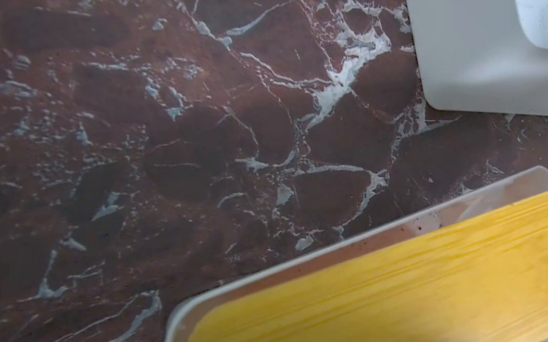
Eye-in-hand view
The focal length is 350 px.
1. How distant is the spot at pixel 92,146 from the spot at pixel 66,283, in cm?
6.5 cm
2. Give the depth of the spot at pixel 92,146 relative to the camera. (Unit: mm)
207 mm
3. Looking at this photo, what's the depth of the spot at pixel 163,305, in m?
0.192 m
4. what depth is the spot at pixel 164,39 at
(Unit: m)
0.235 m
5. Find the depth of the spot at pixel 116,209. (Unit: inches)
7.9 in
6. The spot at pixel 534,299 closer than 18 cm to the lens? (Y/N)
Y
